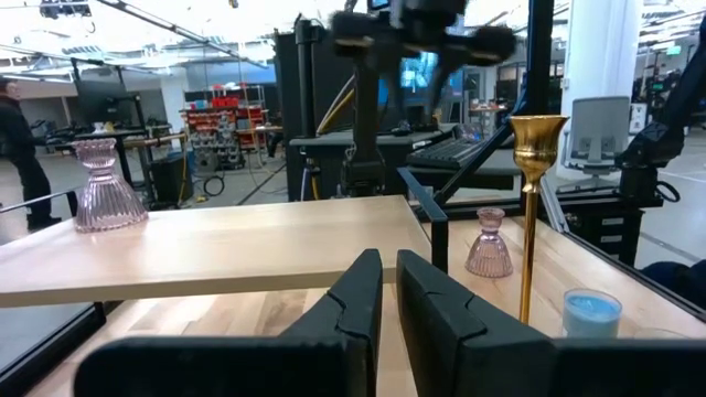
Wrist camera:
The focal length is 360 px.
1. My fingers vs the gold candle stick holder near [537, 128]: how far apart, left to right (millimetres)?
Right: 109mm.
2. Please report the up or down distance, in the wrist camera image, between the gripper's pointing line and the gold candle stick holder. Answer in millimetres.
Up: 21mm.
3. Could you estimate how far the pink vase near [111, 210] is from the fingertips of the gripper (millimetres)?
389mm.
